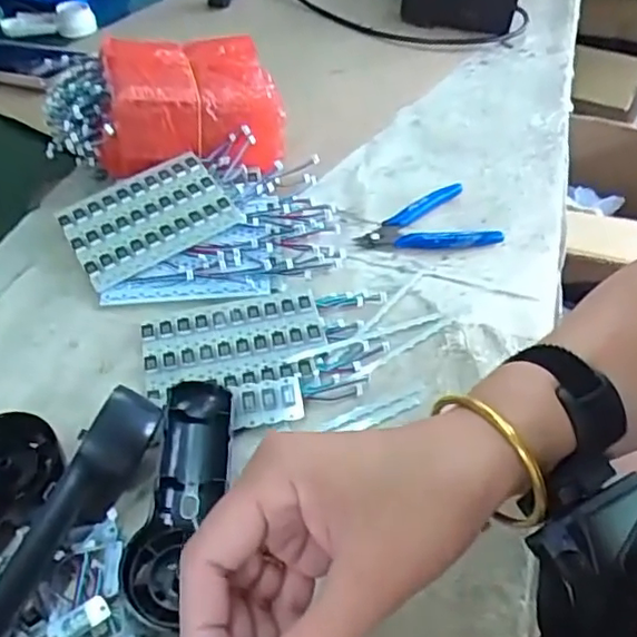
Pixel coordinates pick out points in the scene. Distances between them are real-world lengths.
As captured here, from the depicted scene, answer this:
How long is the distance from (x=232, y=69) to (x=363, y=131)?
1.109ft

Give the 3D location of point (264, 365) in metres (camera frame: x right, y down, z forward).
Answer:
(-0.037, 0.033, 0.465)

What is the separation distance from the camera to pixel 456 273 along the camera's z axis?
0.546 meters

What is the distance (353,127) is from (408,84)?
0.087 meters

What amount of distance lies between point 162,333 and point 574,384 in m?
0.293

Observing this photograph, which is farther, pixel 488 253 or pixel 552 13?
pixel 552 13

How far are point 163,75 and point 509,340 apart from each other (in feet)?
1.182

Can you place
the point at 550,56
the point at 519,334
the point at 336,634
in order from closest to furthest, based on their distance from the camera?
the point at 336,634 < the point at 519,334 < the point at 550,56

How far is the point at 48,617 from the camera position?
347mm

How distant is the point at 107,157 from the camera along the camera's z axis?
584 mm

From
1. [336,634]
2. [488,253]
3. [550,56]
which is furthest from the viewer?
[550,56]

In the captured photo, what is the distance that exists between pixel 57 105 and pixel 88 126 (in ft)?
0.136

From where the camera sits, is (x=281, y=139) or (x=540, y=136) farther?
(x=540, y=136)

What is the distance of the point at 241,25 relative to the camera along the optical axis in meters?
0.904

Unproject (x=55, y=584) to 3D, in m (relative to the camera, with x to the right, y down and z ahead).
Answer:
(-0.141, 0.142, 0.360)

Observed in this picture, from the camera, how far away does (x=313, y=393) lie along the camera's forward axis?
44.6 centimetres

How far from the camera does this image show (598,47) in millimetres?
1767

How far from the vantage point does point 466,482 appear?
251mm

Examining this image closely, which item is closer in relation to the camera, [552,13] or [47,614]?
[47,614]

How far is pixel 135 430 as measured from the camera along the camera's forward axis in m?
0.383

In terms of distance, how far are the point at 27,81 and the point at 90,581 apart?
604 mm

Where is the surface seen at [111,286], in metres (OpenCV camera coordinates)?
(-0.158, -0.024, 0.514)

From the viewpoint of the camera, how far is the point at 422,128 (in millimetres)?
697
